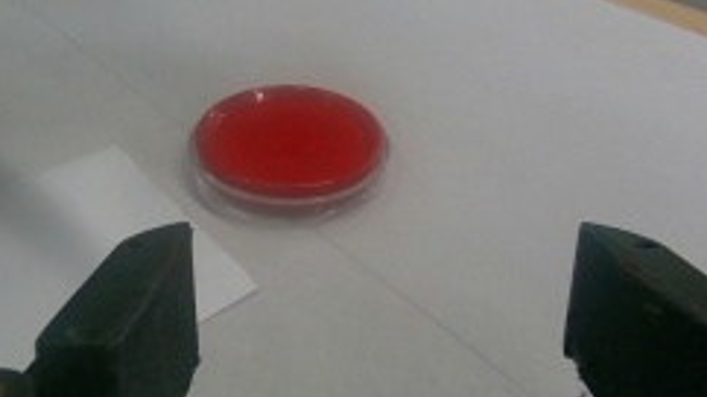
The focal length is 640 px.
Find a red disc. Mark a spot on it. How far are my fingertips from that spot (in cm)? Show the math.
Where the fingertips would meet: at (376, 269), depth: about 11.2 cm
Red disc: at (290, 144), depth: about 25.3 cm
Ahead = object depth - fingertip depth = 25.3 - 11.2 = 14.1 cm
Right of the fingertips: about -2.3 cm
Down from the fingertips: about -4.2 cm
Straight-line distance = sqrt(ahead^2 + right^2 + down^2) = sqrt(14.1^2 + (-2.3)^2 + (-4.2)^2) = 14.9 cm
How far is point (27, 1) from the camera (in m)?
0.38
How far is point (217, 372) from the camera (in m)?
0.19
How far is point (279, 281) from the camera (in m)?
0.21
